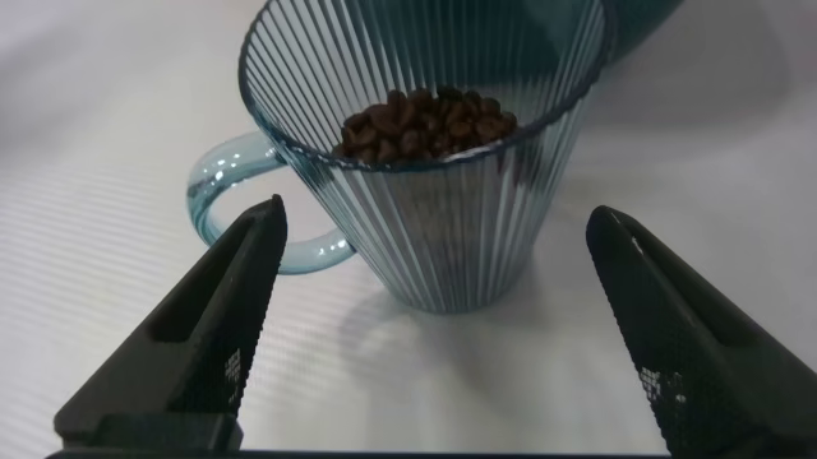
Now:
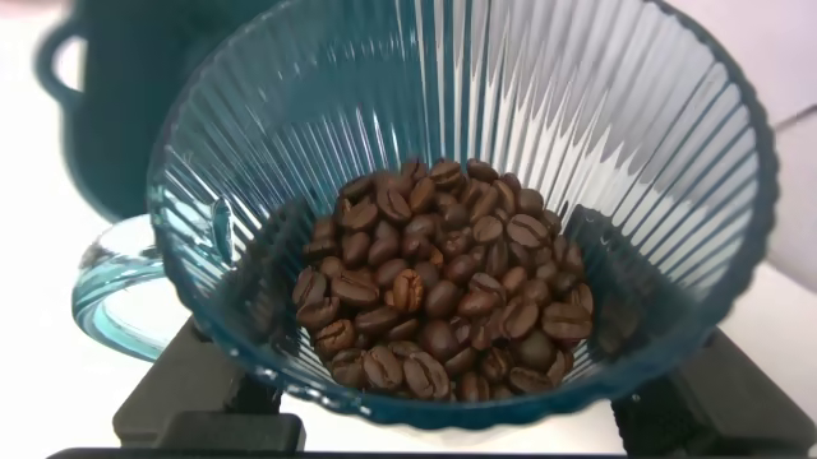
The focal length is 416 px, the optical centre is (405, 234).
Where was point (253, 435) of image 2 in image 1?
on the gripper
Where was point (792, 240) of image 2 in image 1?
out of view
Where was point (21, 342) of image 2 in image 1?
[180, 190]
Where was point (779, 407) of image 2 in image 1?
on the gripper
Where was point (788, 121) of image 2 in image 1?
out of view
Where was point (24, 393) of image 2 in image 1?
[168, 238]
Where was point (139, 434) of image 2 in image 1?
on the gripper
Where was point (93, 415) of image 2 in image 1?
hidden
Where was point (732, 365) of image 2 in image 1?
on the gripper
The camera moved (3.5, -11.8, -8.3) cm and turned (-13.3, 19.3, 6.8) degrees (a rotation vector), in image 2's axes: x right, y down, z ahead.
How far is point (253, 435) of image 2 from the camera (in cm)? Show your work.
In image 1: it moves with the camera, so can't triangulate
Depth ~ 6.6 cm
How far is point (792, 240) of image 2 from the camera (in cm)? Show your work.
In image 1: out of view, so can't triangulate
Depth ~ 31.0 cm
